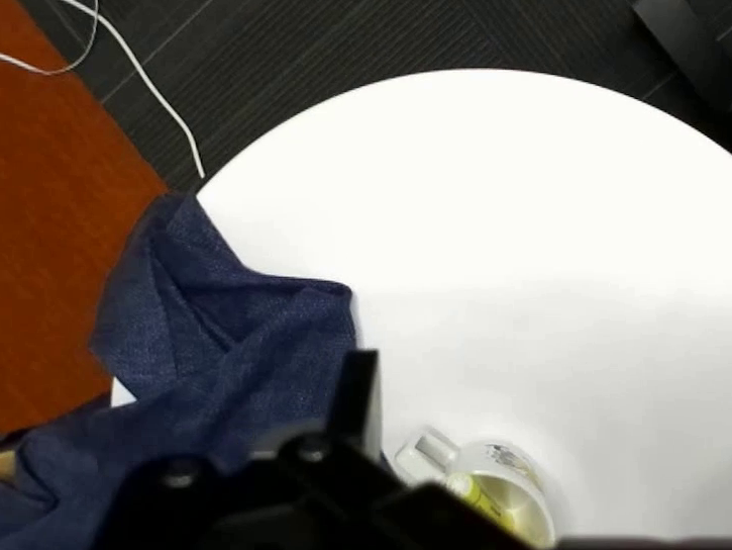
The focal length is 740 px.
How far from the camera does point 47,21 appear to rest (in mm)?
1394

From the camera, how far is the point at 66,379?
145.0 centimetres

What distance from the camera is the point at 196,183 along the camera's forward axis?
1.363 m

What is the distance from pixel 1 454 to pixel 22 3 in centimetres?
92.1

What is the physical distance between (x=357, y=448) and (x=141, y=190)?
4.364 ft

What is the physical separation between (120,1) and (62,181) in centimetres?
33.7

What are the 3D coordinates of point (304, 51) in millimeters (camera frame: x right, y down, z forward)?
(-102, -381, 1290)

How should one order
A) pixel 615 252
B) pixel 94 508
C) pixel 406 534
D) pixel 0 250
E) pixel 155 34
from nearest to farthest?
pixel 406 534 → pixel 615 252 → pixel 94 508 → pixel 155 34 → pixel 0 250

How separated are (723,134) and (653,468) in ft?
2.563

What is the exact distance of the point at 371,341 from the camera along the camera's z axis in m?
0.571

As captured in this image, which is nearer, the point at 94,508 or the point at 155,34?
the point at 94,508

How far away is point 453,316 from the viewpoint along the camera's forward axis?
1.820ft

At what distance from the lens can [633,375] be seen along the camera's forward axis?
52.8 centimetres

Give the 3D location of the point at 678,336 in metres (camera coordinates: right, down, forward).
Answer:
(0.227, 0.044, 0.518)

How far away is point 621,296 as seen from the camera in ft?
1.720

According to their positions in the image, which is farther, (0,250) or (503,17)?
(0,250)

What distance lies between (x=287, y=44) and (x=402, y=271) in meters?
0.849

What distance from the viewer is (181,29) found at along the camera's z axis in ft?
4.391

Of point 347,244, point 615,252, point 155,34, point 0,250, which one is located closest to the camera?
point 615,252

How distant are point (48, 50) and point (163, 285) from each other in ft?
3.253

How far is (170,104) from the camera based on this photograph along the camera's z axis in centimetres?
135.9

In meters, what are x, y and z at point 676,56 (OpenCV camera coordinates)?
(0.483, -0.341, 1.120)
